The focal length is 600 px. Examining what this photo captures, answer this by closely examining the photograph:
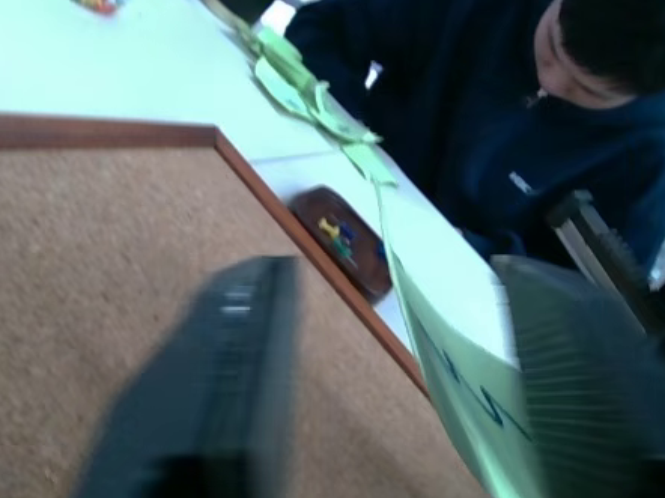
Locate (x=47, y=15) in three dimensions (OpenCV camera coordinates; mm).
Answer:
(-170, -140, 346)

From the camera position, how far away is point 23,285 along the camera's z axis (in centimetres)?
18.5

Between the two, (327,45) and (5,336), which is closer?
(5,336)

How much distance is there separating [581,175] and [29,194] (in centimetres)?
68.4

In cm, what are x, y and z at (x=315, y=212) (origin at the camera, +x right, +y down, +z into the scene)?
(-1.2, -2.5, 40.3)

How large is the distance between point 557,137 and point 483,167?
0.098 m

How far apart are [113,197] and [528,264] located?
191 millimetres

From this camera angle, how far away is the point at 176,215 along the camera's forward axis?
27.6cm

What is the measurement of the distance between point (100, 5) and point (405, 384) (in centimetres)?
31.8

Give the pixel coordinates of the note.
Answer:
(470,396)

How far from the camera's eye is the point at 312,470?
22.2 cm

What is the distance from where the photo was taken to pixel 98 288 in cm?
20.8

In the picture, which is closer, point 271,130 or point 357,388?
point 357,388

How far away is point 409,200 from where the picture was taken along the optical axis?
707 millimetres

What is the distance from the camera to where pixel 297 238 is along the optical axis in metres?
0.350

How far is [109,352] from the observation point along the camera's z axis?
192mm

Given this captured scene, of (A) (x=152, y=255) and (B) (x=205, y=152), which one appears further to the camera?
(B) (x=205, y=152)

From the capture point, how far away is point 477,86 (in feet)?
2.453

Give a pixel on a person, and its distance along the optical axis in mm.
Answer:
[528,63], 732 mm
